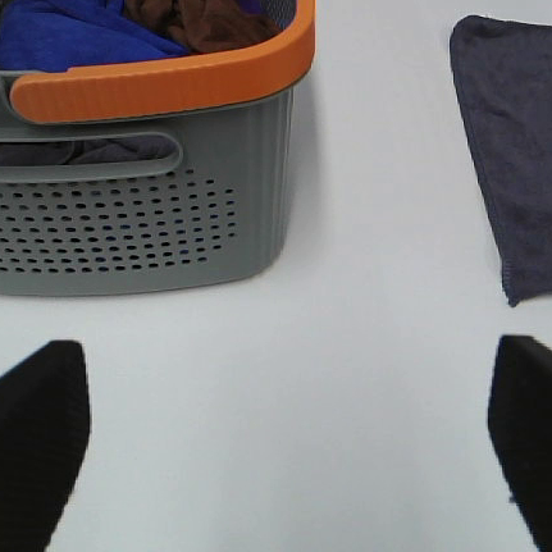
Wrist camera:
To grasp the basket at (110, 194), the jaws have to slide left.
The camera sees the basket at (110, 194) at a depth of 34.4 cm.
